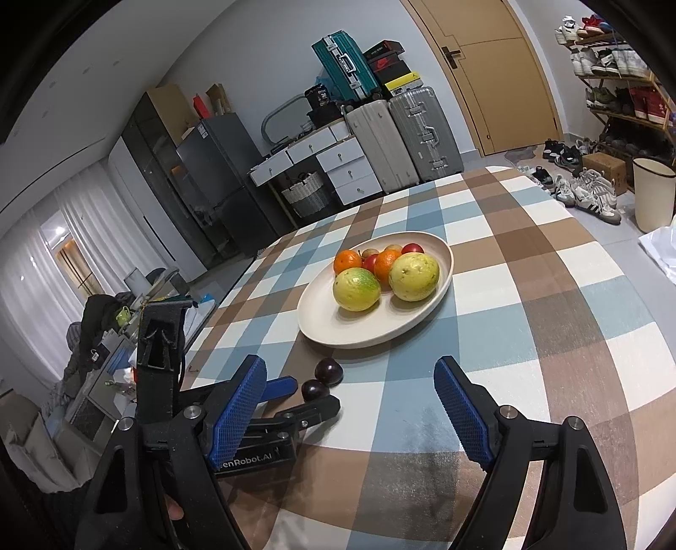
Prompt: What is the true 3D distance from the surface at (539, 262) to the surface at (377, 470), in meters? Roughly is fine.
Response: 0.25 m.

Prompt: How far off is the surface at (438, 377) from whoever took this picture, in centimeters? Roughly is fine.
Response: 11 cm.

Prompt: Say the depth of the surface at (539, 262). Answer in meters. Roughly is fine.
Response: 0.22 m.

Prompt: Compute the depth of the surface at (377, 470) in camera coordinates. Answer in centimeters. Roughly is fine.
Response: 15 cm.

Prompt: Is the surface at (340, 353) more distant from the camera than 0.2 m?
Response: Yes.

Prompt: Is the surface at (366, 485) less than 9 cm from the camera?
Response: No.

